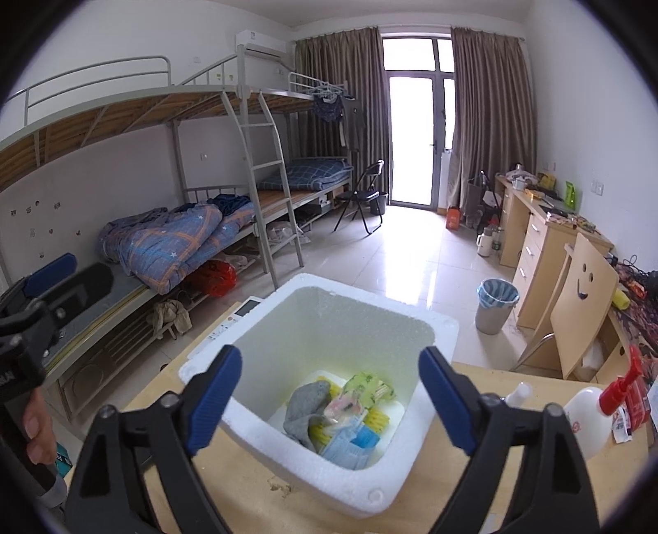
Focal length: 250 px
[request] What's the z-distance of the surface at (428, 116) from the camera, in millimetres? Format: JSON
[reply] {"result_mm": 2638}
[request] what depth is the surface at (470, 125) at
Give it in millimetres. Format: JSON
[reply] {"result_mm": 2295}
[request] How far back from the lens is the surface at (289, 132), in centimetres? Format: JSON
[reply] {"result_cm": 328.5}
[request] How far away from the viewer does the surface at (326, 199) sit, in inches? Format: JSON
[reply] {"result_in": 117.8}
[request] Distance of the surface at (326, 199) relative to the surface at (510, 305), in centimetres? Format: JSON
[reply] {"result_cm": 240.7}
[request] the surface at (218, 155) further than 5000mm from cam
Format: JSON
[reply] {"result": false}
